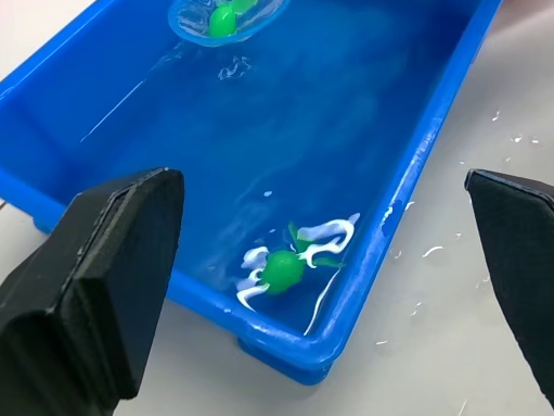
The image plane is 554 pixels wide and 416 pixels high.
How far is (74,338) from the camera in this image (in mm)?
58

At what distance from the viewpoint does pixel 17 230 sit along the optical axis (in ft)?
0.81

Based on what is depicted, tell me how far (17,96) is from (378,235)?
7.36 inches

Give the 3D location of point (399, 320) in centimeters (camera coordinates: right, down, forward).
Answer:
(6.2, 5.7, 21.1)

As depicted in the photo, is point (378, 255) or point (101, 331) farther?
point (378, 255)

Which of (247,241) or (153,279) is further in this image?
(247,241)

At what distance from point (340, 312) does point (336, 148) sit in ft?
0.40

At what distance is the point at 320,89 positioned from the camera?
276 mm

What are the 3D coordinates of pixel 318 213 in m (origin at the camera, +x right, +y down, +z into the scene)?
(0.022, 0.003, 0.230)

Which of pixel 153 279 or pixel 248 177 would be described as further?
pixel 248 177

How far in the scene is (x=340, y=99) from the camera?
272mm

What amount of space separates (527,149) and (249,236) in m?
0.18

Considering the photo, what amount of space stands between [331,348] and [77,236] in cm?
10.8

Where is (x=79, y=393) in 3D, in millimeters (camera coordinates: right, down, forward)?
(-29, 27, 64)

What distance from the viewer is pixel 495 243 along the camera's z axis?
0.275 ft

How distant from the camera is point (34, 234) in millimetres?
246

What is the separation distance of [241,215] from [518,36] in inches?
9.97

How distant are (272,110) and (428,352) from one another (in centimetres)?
16.7

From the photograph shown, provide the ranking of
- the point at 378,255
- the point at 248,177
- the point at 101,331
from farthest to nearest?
the point at 248,177 → the point at 378,255 → the point at 101,331

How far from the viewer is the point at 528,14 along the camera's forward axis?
32.1 centimetres

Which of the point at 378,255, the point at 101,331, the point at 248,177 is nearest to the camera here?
the point at 101,331

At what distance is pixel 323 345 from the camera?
15.0 cm

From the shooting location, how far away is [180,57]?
0.29m
